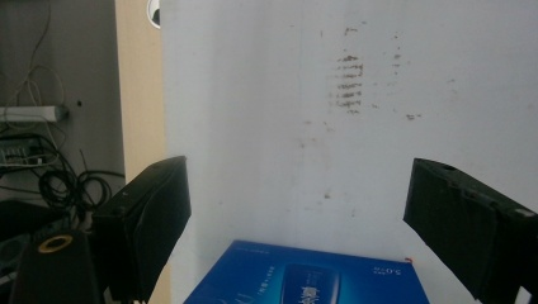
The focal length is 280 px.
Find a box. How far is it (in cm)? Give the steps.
Position in the image: (260, 274)
Edges: (209, 272), (414, 272)
Size in pixels = 414 - 209 = 205 px
Actual size ~ 25.1 cm
Distance = focal length * actual size / size in pixels = 280 * 25.1 / 205 = 34.3 cm
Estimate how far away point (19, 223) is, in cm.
122.4
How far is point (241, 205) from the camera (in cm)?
40.6
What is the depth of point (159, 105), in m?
0.43
